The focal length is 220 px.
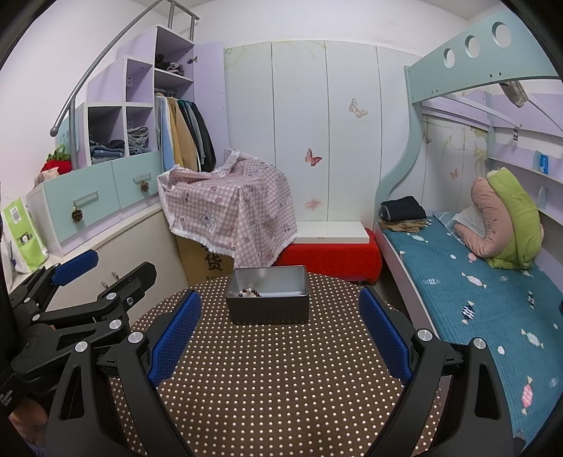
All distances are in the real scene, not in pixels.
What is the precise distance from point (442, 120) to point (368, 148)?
0.733 m

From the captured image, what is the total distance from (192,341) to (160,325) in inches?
12.55

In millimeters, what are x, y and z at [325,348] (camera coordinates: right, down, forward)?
(80, 187, 318)

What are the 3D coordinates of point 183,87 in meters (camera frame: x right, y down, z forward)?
(-0.739, -1.169, 1.315)

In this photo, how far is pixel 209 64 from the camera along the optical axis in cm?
124.2

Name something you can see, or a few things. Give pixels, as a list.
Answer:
- tin [268, 295]

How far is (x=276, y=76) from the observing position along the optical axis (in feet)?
4.299

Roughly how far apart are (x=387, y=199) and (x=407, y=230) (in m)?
0.326

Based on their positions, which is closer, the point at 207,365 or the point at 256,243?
the point at 207,365

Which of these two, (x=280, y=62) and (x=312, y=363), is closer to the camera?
(x=312, y=363)

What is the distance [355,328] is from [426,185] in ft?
5.311

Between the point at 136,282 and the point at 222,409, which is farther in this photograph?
the point at 222,409

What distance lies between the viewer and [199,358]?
30.6 cm

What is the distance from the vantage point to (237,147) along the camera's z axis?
1.581 meters

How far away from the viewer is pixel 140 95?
3.031ft

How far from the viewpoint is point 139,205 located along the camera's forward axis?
3.191ft

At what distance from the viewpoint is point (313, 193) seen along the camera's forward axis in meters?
1.649

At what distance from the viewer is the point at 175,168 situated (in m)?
1.016
